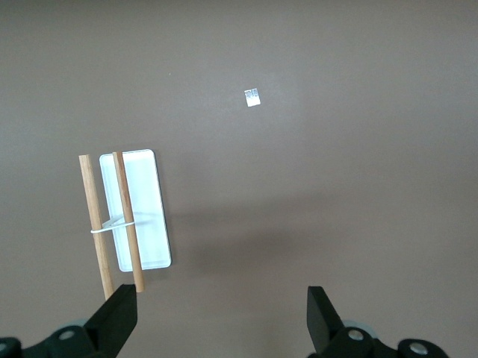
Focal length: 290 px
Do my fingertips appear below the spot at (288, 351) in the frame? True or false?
False.

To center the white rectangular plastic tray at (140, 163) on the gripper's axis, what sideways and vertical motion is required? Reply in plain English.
18.6 centimetres to the left and 6.3 centimetres up in the tool frame.

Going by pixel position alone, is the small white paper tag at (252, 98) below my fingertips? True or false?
False.

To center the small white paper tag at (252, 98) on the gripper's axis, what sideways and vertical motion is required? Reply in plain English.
3.1 centimetres to the right and 18.5 centimetres up in the tool frame.

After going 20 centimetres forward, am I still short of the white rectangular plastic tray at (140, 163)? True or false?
true

